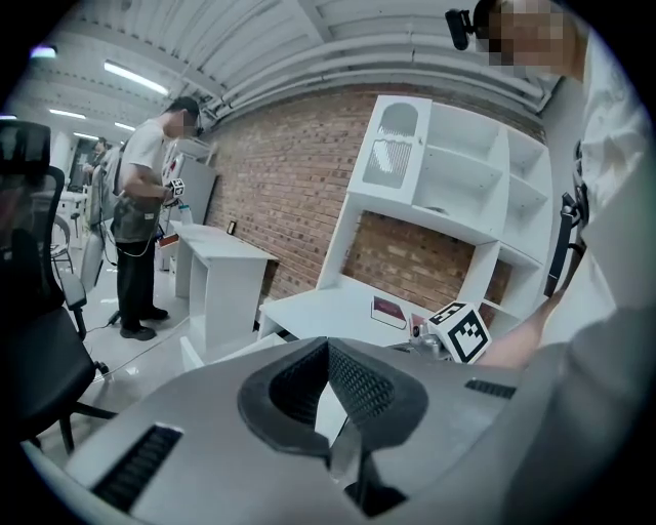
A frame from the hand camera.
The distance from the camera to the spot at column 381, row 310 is 66 cm.
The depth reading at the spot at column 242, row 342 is 112 cm.
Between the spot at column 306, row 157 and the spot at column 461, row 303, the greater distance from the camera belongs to the spot at column 306, row 157.
